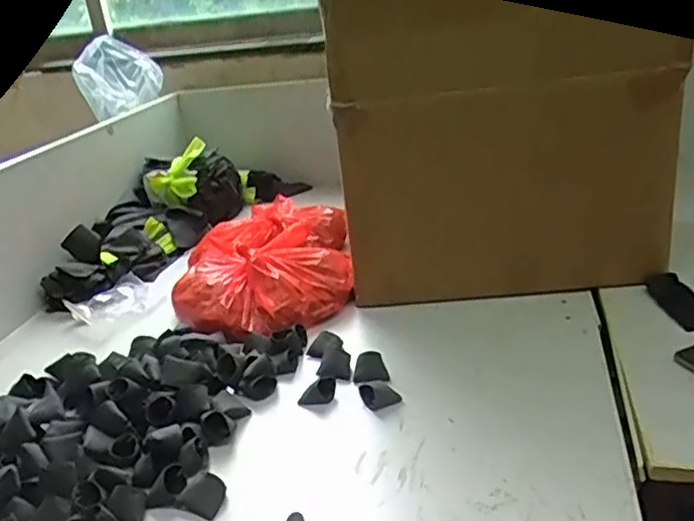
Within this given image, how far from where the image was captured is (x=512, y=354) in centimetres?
96.4

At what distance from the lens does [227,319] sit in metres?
0.888

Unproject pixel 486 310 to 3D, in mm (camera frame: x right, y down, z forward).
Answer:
(204, 73, 922)

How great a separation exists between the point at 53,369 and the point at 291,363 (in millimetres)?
308

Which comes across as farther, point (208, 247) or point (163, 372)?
point (208, 247)

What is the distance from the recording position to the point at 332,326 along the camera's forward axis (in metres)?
0.887

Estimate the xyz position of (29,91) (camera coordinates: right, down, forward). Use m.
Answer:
(-0.824, -0.440, 1.639)

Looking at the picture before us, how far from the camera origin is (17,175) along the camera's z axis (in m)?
1.007

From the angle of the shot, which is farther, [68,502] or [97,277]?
[97,277]

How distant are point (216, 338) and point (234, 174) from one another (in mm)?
583

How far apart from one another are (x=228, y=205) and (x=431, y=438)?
2.630ft

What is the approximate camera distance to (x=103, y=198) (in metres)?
1.190

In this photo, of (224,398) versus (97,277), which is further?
(97,277)

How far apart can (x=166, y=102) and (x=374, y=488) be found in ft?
3.355

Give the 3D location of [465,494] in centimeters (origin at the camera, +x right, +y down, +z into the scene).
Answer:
(11.2, 22.1, 59.6)

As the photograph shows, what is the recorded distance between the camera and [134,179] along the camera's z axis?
4.211ft

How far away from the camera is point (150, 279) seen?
42.45 inches

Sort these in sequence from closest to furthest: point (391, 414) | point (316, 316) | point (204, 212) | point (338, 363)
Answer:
1. point (391, 414)
2. point (338, 363)
3. point (316, 316)
4. point (204, 212)

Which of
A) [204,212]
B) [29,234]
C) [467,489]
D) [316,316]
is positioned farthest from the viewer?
[204,212]

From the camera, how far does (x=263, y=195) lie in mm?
1412

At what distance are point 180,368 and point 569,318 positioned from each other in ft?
1.753

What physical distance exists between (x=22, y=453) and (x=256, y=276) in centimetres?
37.6

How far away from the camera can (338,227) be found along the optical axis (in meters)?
1.093
